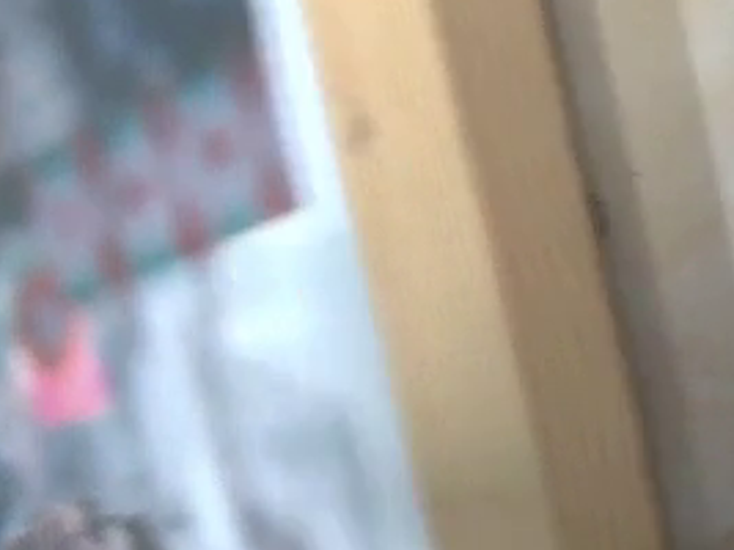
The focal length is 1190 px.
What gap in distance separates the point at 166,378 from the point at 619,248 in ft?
0.26

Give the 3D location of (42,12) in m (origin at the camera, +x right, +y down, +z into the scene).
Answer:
(-0.051, -0.041, 0.202)

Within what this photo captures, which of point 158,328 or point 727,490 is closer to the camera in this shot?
point 727,490

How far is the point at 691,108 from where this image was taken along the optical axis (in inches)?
5.48

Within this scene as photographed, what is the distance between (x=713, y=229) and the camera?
0.14 metres

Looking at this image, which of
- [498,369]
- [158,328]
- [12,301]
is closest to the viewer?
[498,369]

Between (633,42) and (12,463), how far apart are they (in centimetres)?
14.9

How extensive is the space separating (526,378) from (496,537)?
19mm

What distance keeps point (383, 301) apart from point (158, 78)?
0.06 meters

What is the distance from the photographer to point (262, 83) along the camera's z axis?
0.544ft

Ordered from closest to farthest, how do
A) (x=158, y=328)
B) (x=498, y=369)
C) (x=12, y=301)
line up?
(x=498, y=369)
(x=158, y=328)
(x=12, y=301)

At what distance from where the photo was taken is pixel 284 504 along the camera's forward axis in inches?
6.89

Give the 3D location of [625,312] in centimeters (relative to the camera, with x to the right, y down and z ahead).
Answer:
(3.3, 0.5, 14.8)

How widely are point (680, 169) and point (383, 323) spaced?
0.04 m

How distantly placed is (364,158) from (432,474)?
3.8 centimetres

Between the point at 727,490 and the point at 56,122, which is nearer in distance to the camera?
the point at 727,490

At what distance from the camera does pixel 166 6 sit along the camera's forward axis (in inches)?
7.00

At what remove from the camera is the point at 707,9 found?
0.14m

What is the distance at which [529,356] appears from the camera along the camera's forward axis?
13.2cm

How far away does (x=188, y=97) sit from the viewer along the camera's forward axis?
177mm

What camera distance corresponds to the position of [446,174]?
0.440 feet

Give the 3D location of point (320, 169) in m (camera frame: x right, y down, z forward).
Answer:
(-0.006, -0.013, 0.160)
